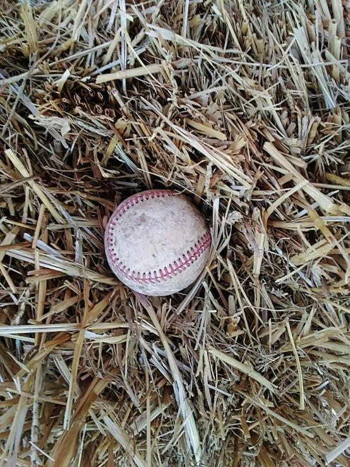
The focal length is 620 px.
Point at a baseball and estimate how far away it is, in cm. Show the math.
Pixel: (156, 242)
Opposite edges: (139, 193), (175, 292)
Apparent size = sqrt((175 - 139)^2 + (292 - 193)^2) = 105 px
Actual size ≈ 7.3 cm
Depth = focal length * actual size / apparent size = 620 * 7.3 / 105 = 43.1 cm
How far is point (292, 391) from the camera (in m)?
0.437
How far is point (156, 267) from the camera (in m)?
0.424
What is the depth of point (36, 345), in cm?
41.6
